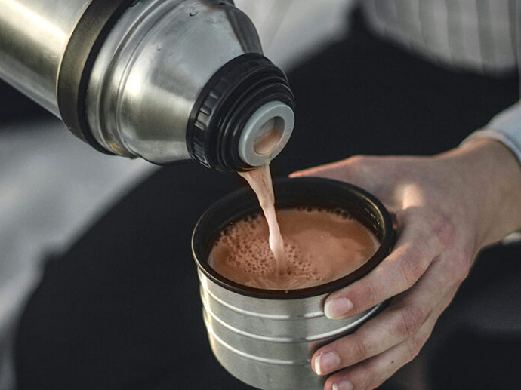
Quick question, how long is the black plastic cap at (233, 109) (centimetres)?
around 5.0 cm
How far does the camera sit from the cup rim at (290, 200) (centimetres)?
around 56.5 cm
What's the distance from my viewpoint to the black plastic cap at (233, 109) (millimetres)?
around 453 mm
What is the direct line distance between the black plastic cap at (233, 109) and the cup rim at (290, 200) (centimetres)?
around 12.1 cm
